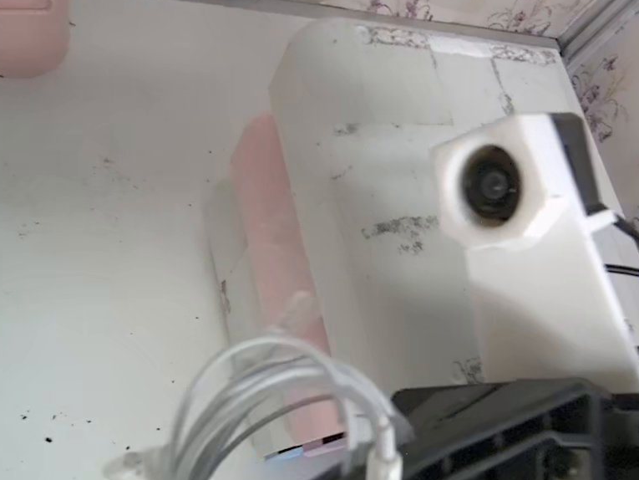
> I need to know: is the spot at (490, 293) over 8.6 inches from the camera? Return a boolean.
False
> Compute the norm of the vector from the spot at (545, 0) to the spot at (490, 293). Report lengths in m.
0.762 meters.
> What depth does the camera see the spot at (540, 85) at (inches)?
14.1 inches.
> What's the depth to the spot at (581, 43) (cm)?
87.8 centimeters.
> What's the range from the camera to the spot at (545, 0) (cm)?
81.0 centimeters.
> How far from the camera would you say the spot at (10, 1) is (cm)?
42.1 centimeters.
